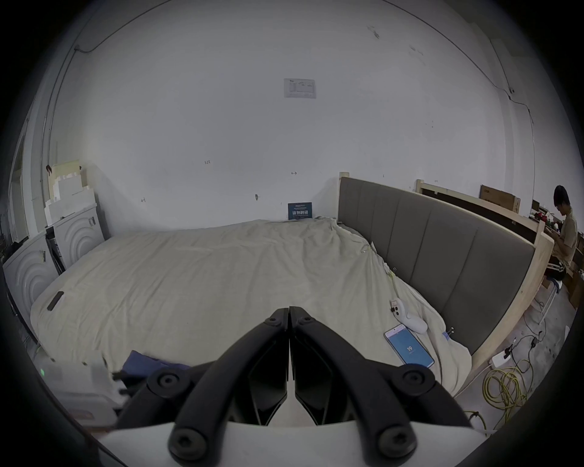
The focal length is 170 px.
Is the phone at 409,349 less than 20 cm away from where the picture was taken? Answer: no
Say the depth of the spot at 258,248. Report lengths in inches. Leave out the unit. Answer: 31.9
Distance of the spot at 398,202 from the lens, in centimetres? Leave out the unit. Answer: 54.7
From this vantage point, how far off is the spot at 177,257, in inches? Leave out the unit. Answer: 28.7
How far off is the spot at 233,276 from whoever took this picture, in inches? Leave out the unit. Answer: 24.1
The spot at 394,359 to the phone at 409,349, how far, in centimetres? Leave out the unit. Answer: 5.3
